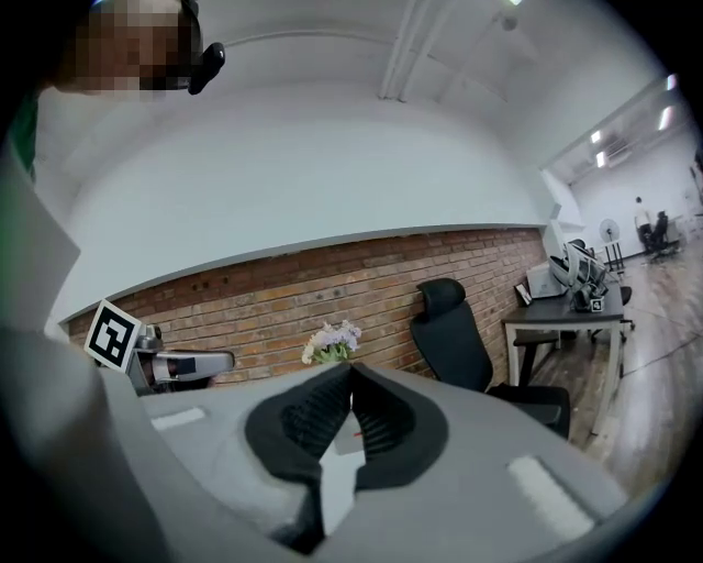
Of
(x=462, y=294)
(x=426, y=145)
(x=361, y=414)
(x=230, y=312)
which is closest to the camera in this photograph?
(x=361, y=414)

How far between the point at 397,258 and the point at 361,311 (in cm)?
34.4

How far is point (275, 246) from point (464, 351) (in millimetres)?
1000

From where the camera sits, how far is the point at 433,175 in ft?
2.911

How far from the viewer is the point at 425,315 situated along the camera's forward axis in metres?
0.706

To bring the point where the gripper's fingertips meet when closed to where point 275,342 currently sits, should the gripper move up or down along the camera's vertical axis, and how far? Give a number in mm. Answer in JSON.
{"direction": "down", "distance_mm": 233}

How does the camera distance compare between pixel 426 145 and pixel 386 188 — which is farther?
pixel 426 145

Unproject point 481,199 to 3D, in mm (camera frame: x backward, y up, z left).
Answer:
(-949, 584, -930)

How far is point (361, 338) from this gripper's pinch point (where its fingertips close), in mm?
699

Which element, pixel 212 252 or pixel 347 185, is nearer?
pixel 212 252

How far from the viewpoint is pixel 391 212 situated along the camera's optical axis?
766 millimetres

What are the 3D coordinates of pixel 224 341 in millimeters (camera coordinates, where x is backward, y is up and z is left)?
(-649, -293, 614)

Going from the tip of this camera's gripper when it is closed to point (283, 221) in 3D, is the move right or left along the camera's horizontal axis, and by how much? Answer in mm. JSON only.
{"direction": "left", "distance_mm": 291}

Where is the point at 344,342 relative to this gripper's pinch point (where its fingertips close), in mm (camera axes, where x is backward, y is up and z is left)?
(-511, -188, 27)

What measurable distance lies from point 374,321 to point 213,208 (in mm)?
954

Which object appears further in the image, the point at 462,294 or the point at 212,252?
the point at 462,294

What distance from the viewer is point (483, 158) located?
111.3 centimetres

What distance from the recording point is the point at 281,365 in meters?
0.678

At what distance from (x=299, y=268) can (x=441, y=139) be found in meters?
1.500

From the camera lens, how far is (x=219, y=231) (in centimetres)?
60.1

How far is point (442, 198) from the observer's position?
85.8 cm

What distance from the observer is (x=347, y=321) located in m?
0.771

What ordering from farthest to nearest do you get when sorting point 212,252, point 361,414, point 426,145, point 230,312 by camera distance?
point 426,145
point 230,312
point 212,252
point 361,414

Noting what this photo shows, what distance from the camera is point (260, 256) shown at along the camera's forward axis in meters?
0.687

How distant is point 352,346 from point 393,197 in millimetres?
739

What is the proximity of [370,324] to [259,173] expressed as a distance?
944 mm

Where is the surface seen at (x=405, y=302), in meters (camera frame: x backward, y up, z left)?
(-0.839, -0.119, -0.277)
